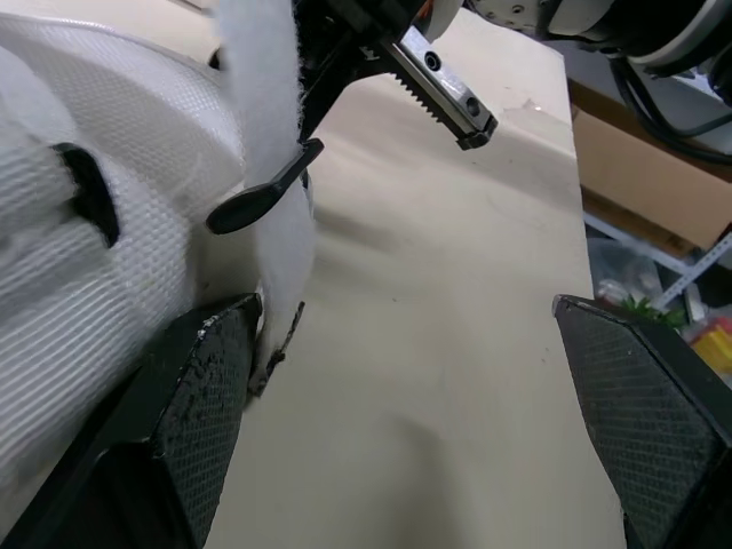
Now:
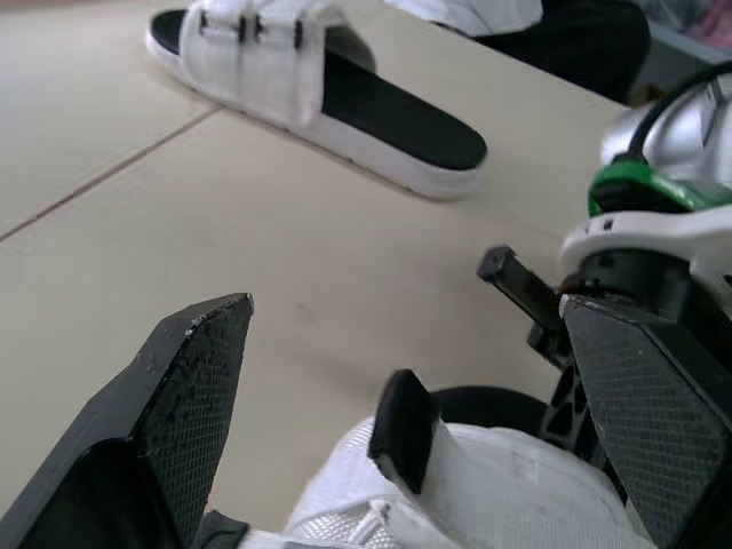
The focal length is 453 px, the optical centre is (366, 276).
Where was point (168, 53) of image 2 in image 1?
out of view
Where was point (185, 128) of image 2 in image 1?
out of view
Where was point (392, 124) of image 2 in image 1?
out of view
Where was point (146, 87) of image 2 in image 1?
out of view
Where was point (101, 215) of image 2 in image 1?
out of view
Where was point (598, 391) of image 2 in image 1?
on the gripper
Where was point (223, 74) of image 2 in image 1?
out of view
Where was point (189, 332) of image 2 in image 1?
on the gripper
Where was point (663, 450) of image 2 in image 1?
on the gripper
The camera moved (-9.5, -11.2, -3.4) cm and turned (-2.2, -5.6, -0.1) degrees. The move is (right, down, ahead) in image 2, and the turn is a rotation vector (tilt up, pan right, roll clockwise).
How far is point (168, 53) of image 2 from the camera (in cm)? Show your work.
In image 1: out of view, so can't triangulate
Depth by eye ≈ 30.5 cm
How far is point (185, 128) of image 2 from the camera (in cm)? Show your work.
In image 1: out of view, so can't triangulate
Depth by eye ≈ 28.9 cm
